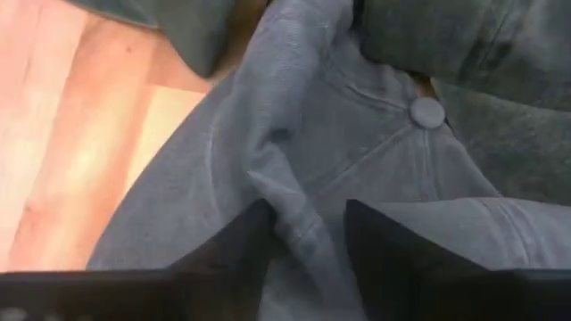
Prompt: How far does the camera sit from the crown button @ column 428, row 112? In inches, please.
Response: 6.0 in

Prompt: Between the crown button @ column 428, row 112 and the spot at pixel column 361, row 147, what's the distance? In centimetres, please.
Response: 4.1 cm

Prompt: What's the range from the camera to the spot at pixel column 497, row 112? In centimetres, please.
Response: 15.0 cm

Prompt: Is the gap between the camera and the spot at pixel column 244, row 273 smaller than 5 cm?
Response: No

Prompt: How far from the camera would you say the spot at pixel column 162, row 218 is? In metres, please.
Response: 0.118 m

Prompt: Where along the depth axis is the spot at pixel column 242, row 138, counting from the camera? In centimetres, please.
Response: 10.7 cm

